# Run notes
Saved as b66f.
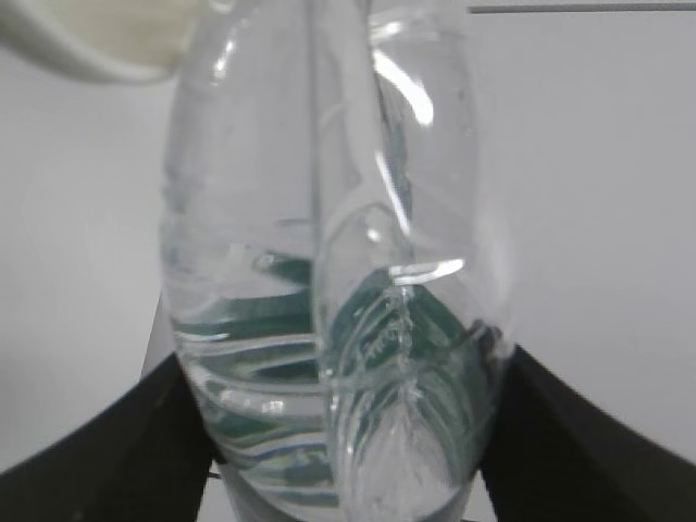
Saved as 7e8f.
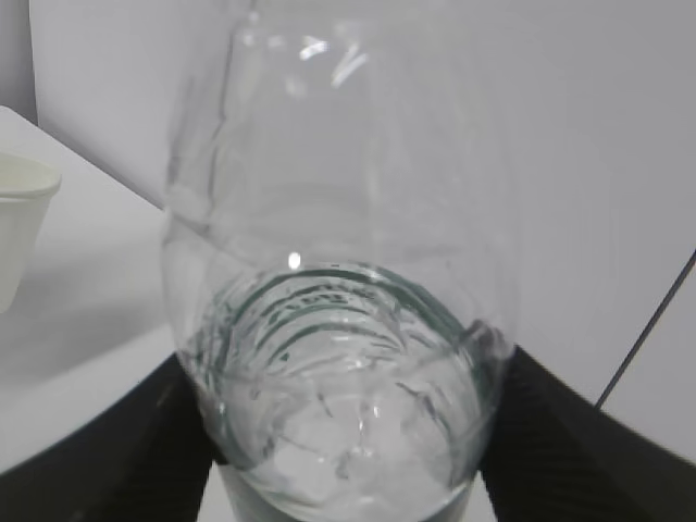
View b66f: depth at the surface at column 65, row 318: 13.8 inches
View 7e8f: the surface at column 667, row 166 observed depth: 12.6 inches
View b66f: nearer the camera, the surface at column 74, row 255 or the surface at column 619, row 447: The surface at column 619, row 447
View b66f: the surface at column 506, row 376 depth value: 3.8 inches
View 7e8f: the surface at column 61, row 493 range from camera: 2.5 inches
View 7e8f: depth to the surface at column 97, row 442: 3.0 inches
